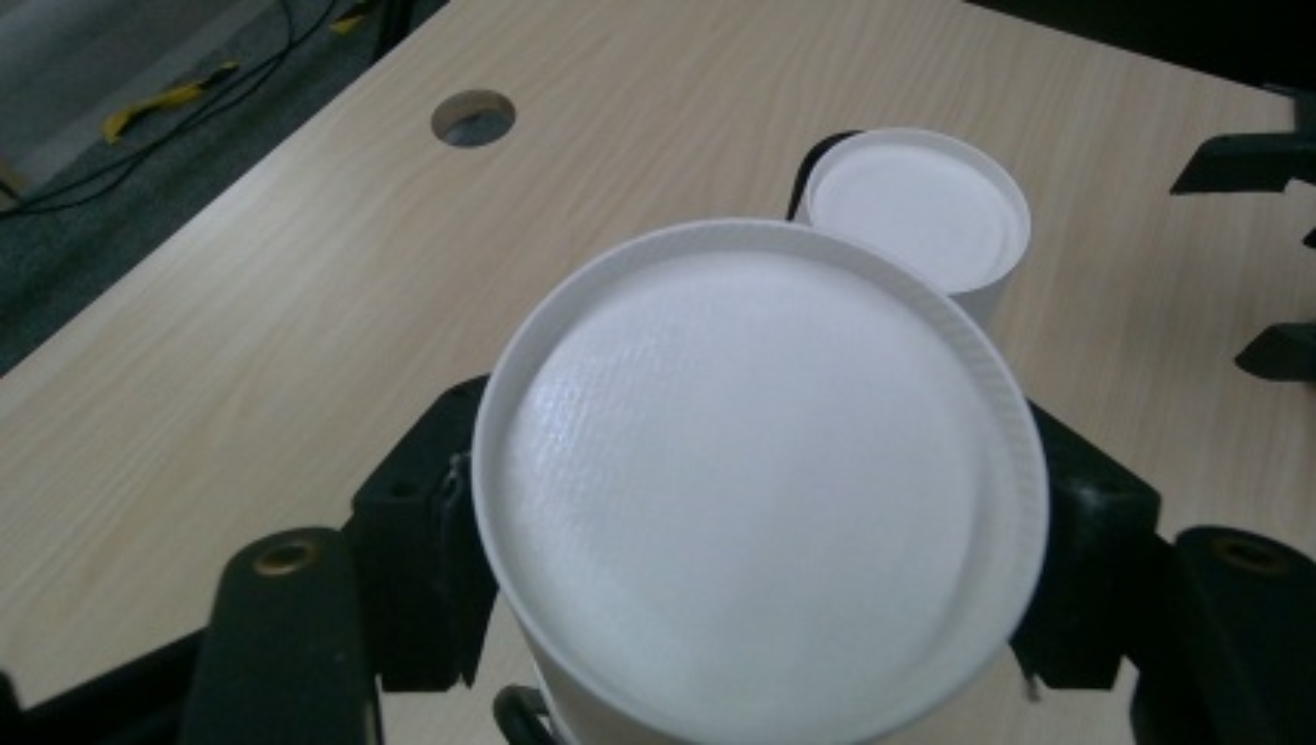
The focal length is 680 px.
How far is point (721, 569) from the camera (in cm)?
7.1
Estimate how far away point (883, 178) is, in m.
0.17
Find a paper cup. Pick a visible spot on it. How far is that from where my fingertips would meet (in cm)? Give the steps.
Where the fingertips would meet: pixel (716, 417), depth ~ 11.4 cm
Paper cup: pixel (907, 194), depth ~ 16.4 cm
Ahead = object depth - fingertip depth = 16.4 - 11.4 = 5.0 cm
Right of the fingertips ~ 5.1 cm
Down from the fingertips ~ -5.1 cm
Straight-line distance = sqrt(ahead**2 + right**2 + down**2) = sqrt(5.0**2 + 5.1**2 + (-5.1)**2) = 8.8 cm
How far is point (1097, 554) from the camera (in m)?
0.07
